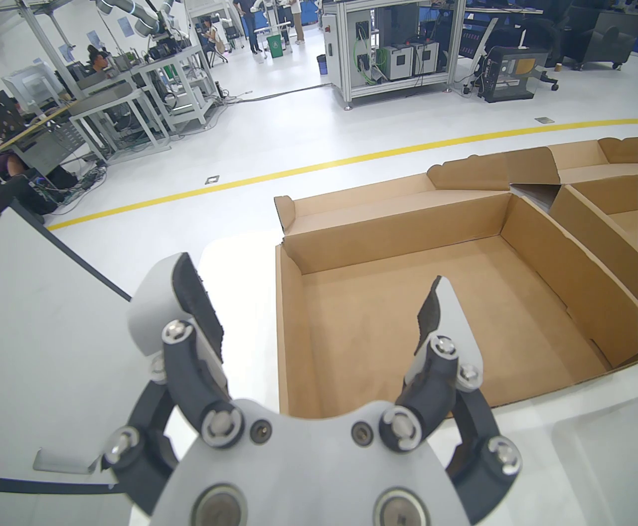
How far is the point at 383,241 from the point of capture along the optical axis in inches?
12.88

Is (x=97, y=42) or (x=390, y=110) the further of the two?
(x=97, y=42)

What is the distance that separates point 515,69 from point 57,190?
4.89m

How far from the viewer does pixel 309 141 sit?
2349mm

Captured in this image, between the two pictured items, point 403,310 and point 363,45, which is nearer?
point 403,310

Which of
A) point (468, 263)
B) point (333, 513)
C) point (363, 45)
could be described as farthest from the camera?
point (363, 45)

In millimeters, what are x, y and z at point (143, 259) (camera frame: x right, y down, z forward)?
(-1119, -42, 1558)

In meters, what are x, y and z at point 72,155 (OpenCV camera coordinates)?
(-3.481, -1.614, 3.202)

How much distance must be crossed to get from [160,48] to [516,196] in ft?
13.55

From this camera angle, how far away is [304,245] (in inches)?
12.68

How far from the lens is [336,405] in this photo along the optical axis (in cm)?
23.1

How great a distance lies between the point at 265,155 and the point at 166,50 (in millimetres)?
2191

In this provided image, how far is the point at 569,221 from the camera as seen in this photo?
0.29m

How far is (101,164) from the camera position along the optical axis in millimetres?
2979

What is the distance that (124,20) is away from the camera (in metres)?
3.77

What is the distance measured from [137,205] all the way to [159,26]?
254.3 centimetres

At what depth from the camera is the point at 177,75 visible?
2.88m

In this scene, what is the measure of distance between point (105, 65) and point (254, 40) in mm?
3712

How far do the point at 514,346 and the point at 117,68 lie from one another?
4.69 meters

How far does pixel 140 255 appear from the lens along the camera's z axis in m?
1.59

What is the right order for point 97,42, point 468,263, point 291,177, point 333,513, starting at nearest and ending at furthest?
point 333,513, point 468,263, point 291,177, point 97,42

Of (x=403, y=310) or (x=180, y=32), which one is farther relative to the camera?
(x=180, y=32)

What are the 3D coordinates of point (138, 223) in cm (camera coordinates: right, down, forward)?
(-139.5, -34.5, 188.0)
